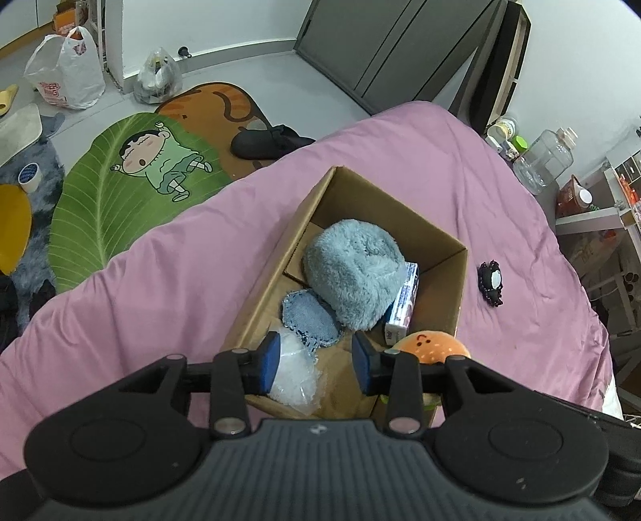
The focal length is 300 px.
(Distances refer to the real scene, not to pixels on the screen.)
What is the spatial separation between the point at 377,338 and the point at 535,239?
461 millimetres

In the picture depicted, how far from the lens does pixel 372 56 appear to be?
42.32 inches

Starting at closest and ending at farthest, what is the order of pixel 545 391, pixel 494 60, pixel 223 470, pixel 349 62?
pixel 223 470, pixel 545 391, pixel 494 60, pixel 349 62

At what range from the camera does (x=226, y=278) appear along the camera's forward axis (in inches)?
10.60

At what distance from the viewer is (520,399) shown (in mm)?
60

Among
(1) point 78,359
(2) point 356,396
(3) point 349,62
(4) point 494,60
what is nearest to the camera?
(1) point 78,359

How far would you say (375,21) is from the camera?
0.948 metres

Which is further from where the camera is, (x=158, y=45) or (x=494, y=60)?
(x=158, y=45)

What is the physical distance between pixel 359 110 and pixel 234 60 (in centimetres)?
64.4

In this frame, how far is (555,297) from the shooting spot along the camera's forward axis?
0.461m

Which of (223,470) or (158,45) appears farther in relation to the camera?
(158,45)

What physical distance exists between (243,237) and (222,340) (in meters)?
0.104

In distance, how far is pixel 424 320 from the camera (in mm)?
275

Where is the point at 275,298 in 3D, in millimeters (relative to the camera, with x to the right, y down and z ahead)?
(-41, 30, 286)

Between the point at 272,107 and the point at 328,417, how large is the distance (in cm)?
113.3

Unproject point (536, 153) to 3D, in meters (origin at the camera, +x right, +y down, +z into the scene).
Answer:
(0.600, -0.310, 0.611)

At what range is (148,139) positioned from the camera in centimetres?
80.2

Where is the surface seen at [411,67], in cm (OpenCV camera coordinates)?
(39.1, -83.0, 99.5)

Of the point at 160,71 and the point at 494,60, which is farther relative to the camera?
the point at 160,71

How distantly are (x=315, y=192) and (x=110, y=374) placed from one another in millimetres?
240

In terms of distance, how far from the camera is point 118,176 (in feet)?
2.369

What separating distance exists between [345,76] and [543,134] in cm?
99.3

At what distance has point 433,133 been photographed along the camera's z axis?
0.488m
